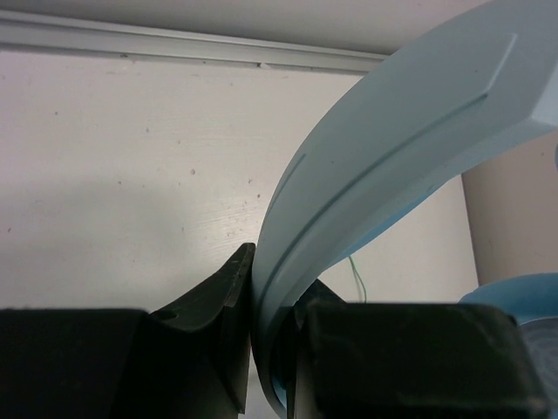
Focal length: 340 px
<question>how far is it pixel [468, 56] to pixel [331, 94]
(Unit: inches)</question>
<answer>23.3</answer>
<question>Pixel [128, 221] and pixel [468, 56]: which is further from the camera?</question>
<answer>pixel [128, 221]</answer>
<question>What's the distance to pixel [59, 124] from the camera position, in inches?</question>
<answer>16.2</answer>
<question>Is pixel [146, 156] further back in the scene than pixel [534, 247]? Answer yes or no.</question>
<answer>No</answer>
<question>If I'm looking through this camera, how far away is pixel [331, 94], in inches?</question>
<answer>24.7</answer>
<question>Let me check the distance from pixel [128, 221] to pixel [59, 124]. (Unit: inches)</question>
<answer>5.5</answer>
